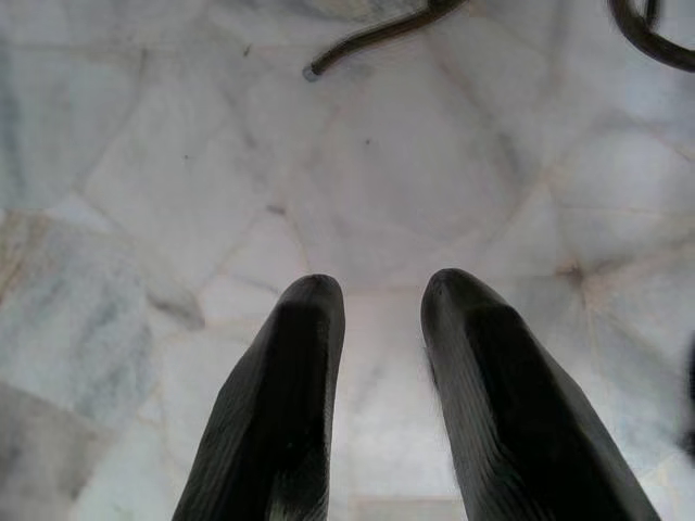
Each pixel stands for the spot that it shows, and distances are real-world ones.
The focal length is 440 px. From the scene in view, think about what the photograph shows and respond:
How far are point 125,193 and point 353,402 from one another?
0.554 meters

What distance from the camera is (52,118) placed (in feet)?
2.739

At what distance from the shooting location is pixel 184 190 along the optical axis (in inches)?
30.99

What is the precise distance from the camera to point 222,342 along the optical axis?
2.428 feet

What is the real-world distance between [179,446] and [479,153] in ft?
2.276

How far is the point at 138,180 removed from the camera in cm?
80.5

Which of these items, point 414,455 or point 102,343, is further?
point 102,343

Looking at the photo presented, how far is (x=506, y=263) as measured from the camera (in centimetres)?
65.3

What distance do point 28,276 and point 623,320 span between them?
40.25 inches

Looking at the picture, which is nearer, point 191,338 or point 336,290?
point 336,290

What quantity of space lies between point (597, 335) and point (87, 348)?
853 mm

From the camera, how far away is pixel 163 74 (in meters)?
0.803

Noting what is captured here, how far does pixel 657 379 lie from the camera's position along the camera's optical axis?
602mm

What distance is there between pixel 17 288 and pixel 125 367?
0.279 metres

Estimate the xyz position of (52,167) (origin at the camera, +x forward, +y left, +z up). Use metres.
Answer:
(0.833, 0.564, 0.177)

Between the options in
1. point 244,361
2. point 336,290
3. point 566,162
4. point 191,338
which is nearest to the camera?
point 244,361

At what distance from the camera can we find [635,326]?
2.011 ft

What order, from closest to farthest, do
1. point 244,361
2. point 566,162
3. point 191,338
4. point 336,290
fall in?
point 244,361, point 336,290, point 566,162, point 191,338

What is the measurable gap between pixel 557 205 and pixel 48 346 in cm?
92.0

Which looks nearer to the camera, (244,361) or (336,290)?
(244,361)

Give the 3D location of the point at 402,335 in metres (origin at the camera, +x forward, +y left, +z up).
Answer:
(0.678, -0.081, -0.115)

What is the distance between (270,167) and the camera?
0.751 meters

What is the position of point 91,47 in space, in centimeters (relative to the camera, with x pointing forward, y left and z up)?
(82.5, 48.5, 40.2)
